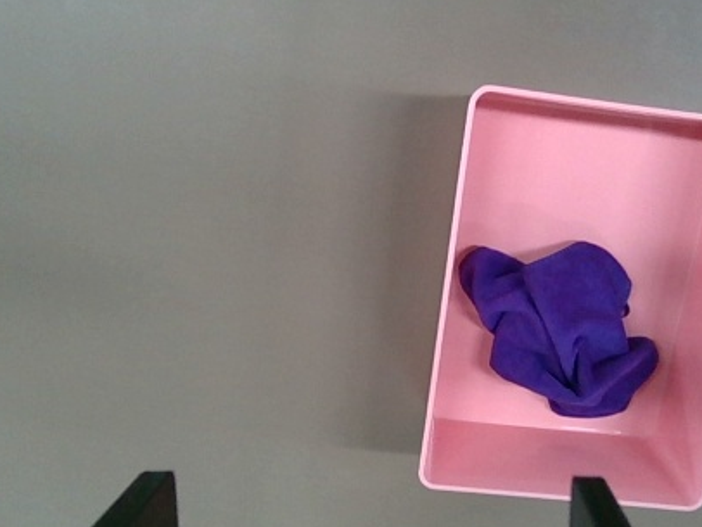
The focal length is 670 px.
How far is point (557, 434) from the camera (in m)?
0.639
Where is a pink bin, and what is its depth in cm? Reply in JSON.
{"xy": [675, 190], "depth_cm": 58.7}
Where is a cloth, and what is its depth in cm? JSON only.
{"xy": [552, 311], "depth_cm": 56.4}
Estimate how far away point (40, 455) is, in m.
0.636
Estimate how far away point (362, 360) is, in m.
0.620
